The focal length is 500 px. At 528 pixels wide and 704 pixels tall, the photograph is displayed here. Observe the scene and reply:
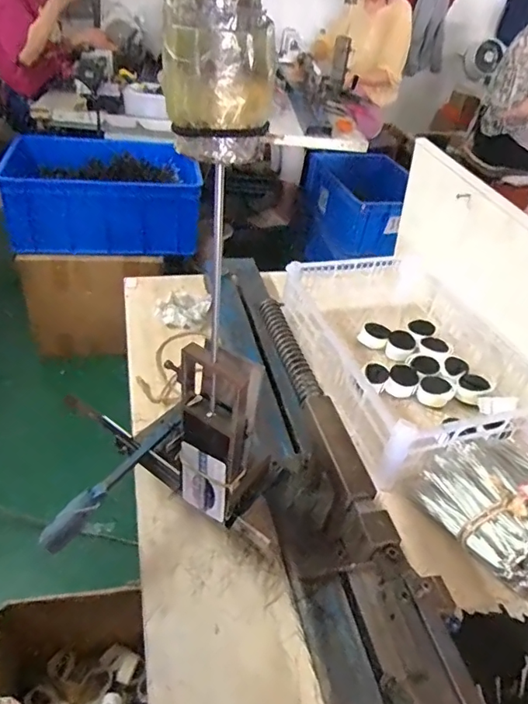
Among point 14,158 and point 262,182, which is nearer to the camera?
point 14,158

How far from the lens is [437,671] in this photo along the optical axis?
0.36 meters

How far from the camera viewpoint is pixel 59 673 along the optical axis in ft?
3.24

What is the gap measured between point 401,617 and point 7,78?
6.244 ft

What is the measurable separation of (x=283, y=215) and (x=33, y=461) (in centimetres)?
175.1

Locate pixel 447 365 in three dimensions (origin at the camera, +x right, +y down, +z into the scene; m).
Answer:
(0.302, 0.022, 0.825)

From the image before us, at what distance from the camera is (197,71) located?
266 millimetres

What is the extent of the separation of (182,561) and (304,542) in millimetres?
143

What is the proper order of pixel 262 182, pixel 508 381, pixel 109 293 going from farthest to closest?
pixel 262 182 → pixel 109 293 → pixel 508 381

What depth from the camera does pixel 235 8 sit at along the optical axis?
0.26m

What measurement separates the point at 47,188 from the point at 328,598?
1.41 metres

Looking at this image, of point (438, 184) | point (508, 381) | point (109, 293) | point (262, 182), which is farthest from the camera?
point (262, 182)

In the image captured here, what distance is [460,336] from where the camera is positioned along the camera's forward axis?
2.811ft

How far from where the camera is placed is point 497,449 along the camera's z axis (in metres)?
0.66

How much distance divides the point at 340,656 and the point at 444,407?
0.42 m

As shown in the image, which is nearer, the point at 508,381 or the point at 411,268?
the point at 508,381

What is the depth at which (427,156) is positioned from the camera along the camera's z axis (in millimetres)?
919

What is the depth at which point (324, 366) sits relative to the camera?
31.87 inches

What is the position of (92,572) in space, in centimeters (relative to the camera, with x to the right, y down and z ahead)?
(-45.0, 57.9, 128.9)

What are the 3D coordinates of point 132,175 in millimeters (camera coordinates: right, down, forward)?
(-423, -568, 1584)

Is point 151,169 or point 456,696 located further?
point 151,169

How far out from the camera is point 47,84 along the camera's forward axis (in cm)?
172.4

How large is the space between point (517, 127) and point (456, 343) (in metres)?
1.70
